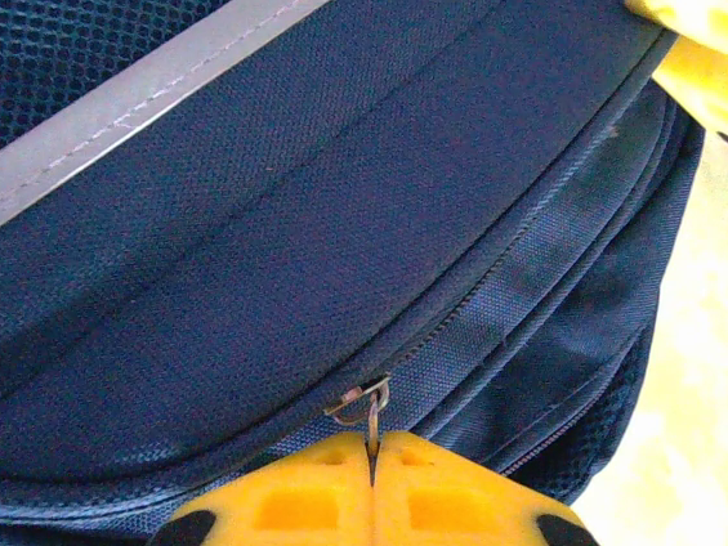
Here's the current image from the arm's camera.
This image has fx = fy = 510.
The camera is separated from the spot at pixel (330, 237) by 10 cm.
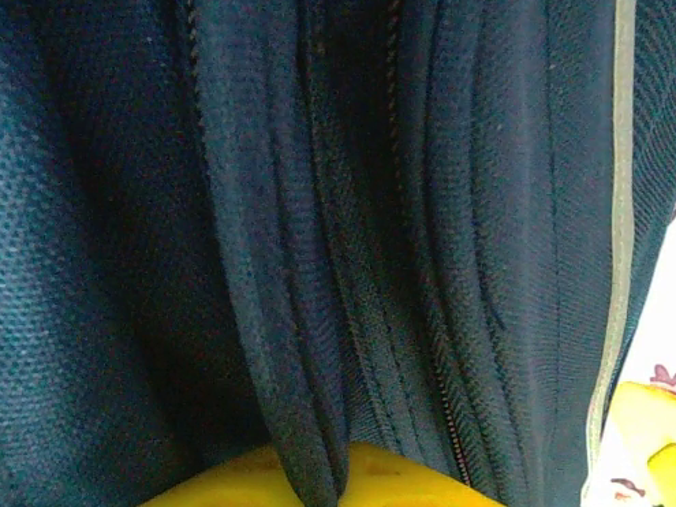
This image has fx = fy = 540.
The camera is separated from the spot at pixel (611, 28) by 8 cm.
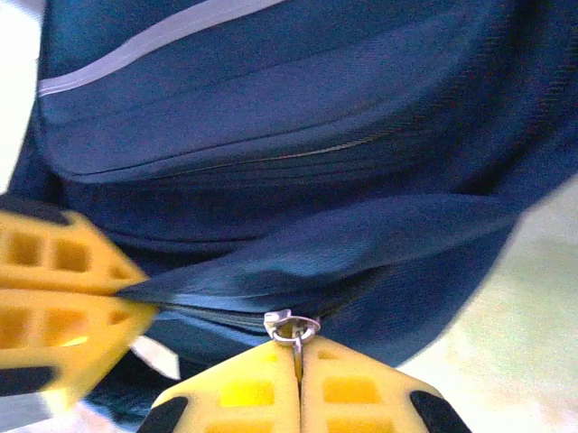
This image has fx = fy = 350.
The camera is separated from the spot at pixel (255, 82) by 15 cm.
